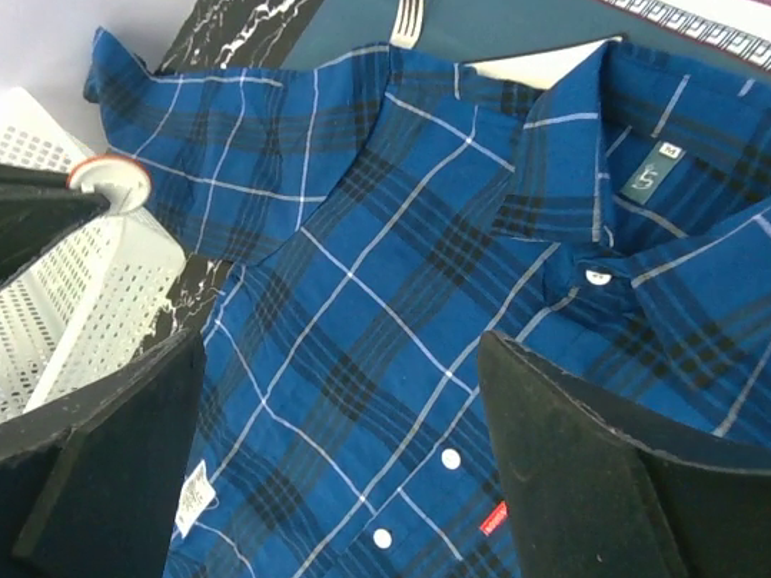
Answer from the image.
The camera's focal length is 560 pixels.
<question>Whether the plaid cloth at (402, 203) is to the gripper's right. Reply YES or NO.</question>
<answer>YES.</answer>
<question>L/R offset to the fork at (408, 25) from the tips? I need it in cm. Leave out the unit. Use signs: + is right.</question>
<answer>5.3</answer>
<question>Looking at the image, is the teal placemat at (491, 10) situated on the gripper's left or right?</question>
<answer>right</answer>
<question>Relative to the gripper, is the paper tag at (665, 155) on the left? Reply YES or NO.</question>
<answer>NO.</answer>
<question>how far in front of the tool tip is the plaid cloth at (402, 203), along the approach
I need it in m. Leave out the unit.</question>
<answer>0.209</answer>
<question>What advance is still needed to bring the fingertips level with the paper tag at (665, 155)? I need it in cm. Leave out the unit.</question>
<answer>17.0</answer>
